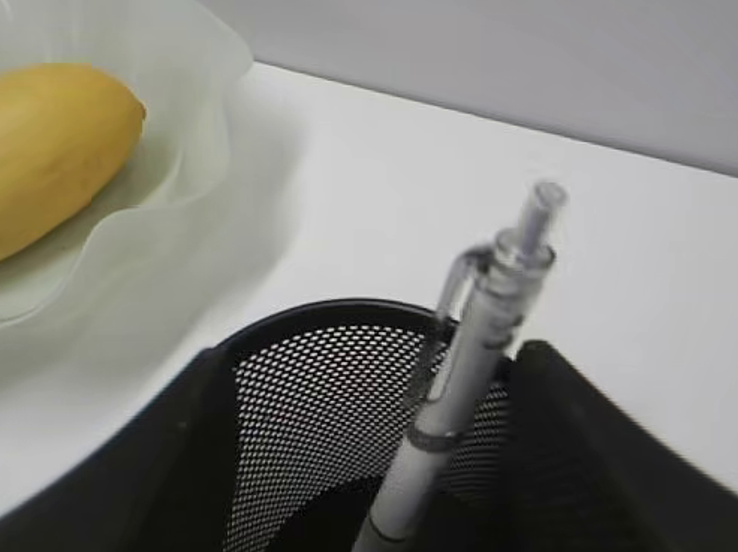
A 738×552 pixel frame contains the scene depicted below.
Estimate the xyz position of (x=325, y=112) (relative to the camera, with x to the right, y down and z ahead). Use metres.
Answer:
(-0.020, -0.075, 0.337)

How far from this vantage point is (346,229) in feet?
0.97

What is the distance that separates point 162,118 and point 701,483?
0.30 meters

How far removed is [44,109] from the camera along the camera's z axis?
285 mm

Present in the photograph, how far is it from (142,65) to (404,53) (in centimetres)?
12.3

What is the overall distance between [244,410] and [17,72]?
0.20m

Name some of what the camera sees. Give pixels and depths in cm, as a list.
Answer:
- white pen (457, 415): 13.0 cm

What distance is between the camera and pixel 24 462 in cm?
24.0

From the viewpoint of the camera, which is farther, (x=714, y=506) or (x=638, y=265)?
(x=638, y=265)

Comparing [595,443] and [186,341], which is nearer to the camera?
[595,443]

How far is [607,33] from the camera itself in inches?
10.89

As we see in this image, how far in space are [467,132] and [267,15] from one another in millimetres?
115

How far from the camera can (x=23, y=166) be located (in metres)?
0.28

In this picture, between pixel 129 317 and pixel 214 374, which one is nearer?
pixel 214 374

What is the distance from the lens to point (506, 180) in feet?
0.98

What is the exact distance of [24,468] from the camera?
239 millimetres

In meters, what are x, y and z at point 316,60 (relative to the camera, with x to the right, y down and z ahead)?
(-0.026, -0.106, 0.358)

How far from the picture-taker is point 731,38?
25.7 centimetres
